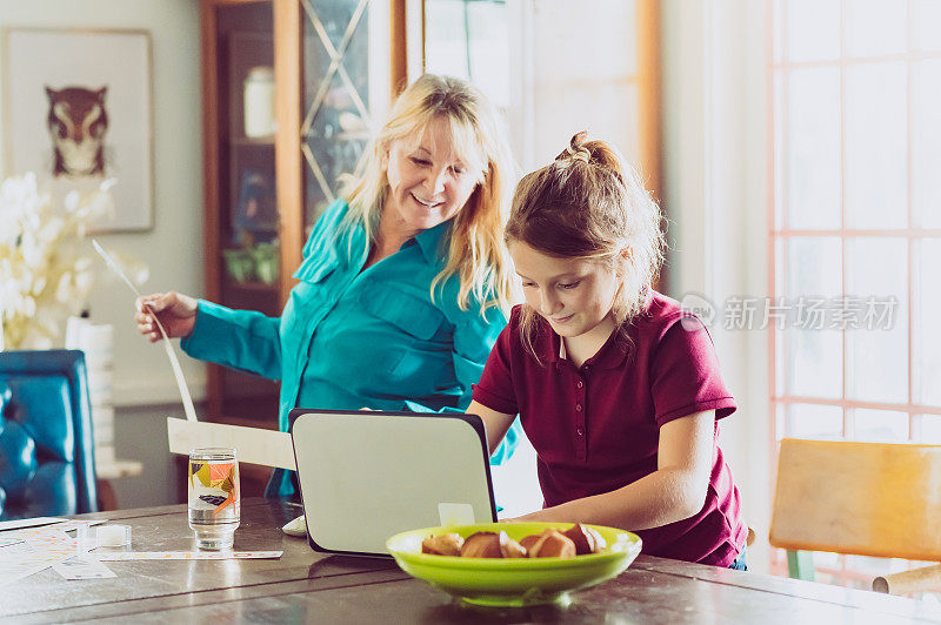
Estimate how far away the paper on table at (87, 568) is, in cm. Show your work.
Endpoints: (51, 565), (116, 575)
True size ≈ 9.0 cm
Size in the image = sqrt((116 - 51)^2 + (575 - 565)^2) = 66 px
Focal length ≈ 2000 px
Depth = focal length * true size / size in the image = 2000 * 9.0 / 66 = 272.7 cm
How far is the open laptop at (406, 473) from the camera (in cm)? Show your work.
Endpoints: (296, 481), (492, 481)
True size ≈ 27.1 cm
Size in the image = 492 - 296 = 196 px
Depth = focal length * true size / size in the image = 2000 * 27.1 / 196 = 276.5 cm
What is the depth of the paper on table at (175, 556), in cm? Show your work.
Endpoints: (93, 556), (282, 554)
True size ≈ 26.8 cm
Size in the image = sqrt((282 - 93)^2 + (556 - 554)^2) = 189 px
Depth = focal length * true size / size in the image = 2000 * 26.8 / 189 = 283.6 cm
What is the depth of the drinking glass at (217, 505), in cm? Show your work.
Endpoints: (214, 448), (214, 550)
True size ≈ 14.9 cm
Size in the image = 550 - 448 = 102 px
Depth = focal length * true size / size in the image = 2000 * 14.9 / 102 = 292.2 cm
